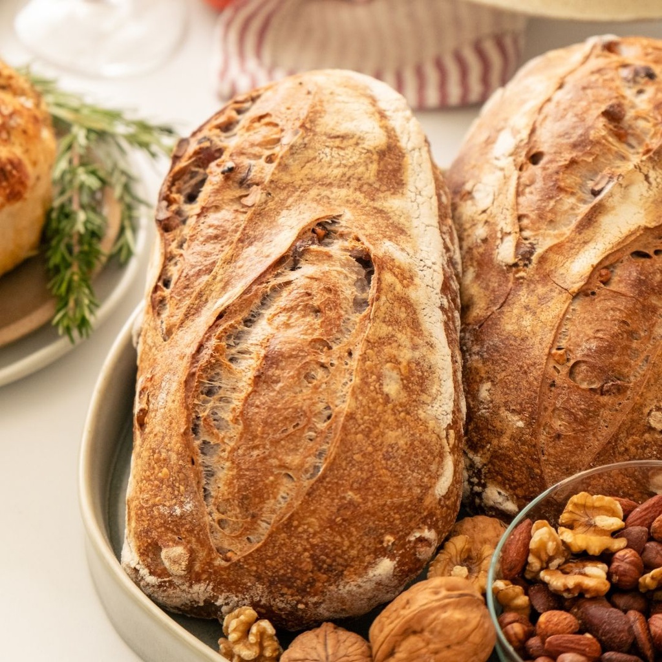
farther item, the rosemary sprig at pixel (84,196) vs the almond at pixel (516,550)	the rosemary sprig
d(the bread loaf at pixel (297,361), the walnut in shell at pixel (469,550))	8.8 cm
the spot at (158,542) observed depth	45.4 cm
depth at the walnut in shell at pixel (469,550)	46.4 cm
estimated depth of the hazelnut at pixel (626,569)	42.7 cm
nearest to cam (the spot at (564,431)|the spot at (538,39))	the spot at (564,431)
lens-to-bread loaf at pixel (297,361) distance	45.0 cm
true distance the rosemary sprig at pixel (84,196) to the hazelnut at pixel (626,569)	31.2 cm
